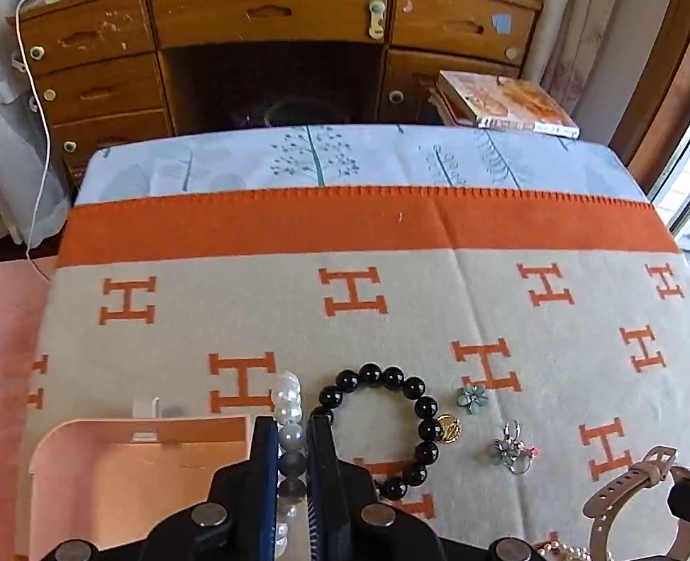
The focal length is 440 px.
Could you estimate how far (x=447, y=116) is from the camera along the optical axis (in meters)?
0.777

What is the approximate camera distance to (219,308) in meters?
0.313

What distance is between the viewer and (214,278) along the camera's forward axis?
1.075ft

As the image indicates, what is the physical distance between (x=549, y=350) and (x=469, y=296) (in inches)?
3.10

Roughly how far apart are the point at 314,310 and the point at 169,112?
85.1cm

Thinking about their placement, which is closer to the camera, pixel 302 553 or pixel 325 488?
pixel 325 488

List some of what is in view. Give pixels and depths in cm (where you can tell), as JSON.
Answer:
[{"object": "wooden desk", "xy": [271, 30], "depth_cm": 81.0}, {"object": "flower brooch", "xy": [474, 399], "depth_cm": 27.9}, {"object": "black bead bracelet", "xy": [383, 429]}, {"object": "ring charm", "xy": [511, 448]}, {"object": "orange-and-beige blanket", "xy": [427, 306], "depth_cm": 33.1}, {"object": "open pink jewelry box", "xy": [142, 479], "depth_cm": 23.1}]

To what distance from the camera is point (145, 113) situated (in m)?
0.925

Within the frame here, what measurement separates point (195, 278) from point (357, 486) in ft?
0.886

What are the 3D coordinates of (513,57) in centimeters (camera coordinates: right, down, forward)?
(41.0, -52.6, 88.3)

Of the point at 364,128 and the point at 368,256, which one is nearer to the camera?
the point at 368,256

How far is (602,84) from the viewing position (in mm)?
816

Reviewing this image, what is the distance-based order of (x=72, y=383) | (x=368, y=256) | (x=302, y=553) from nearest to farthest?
(x=302, y=553) → (x=72, y=383) → (x=368, y=256)

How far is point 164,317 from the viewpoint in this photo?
0.303m

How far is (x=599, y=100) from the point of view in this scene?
2.754 feet

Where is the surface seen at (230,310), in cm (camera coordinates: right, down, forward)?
(-8.4, 2.2, 31.2)

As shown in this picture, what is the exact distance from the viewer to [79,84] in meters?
0.813
